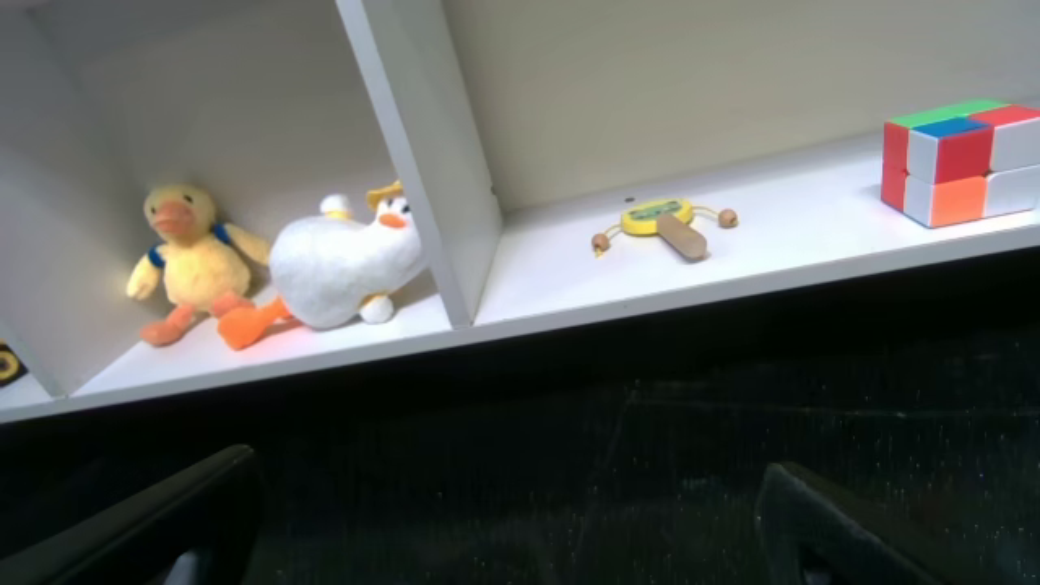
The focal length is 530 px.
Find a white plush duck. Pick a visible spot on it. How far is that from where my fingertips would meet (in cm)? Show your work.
Where the fingertips would meet: pixel (518, 461), depth ~ 9.9 cm
White plush duck: pixel (345, 260), depth ~ 33.8 cm
Forward = object depth - fingertip depth = 33.8 - 9.9 = 23.9 cm
Right of the fingertips ~ -10.9 cm
Down from the fingertips ~ -5.4 cm
Total distance = sqrt(forward**2 + right**2 + down**2) = sqrt(23.9**2 + (-10.9)**2 + (-5.4)**2) = 26.8 cm
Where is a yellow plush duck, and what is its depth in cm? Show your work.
Position in the image: (200, 267)
Edges: (184, 333), (213, 201)
Span in the image = sqrt((213 - 184)**2 + (333 - 201)**2) = 135 px
Actual span ~ 11.2 cm
Distance = focal length * actual span / span in the image = 530 * 11.2 / 135 = 44.0 cm
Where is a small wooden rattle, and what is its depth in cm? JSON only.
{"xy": [658, 218], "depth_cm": 36.7}
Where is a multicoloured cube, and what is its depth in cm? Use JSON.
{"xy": [962, 147], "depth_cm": 26.3}
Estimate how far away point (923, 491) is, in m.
0.25
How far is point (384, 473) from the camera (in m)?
0.36
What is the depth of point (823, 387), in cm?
32.0
